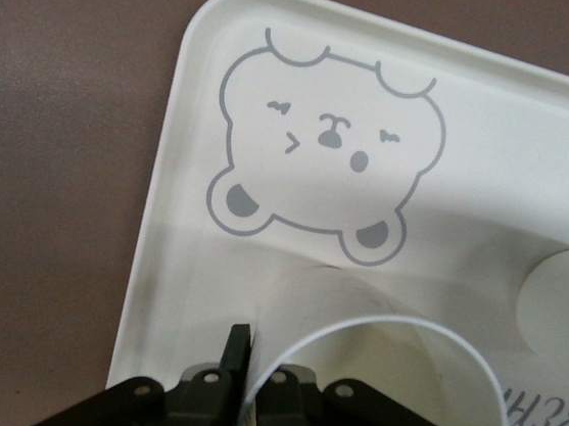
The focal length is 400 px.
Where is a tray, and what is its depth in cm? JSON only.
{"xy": [339, 136], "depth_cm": 17.7}
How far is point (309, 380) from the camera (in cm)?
12.4
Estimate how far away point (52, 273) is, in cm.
18.1
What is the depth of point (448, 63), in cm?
17.6
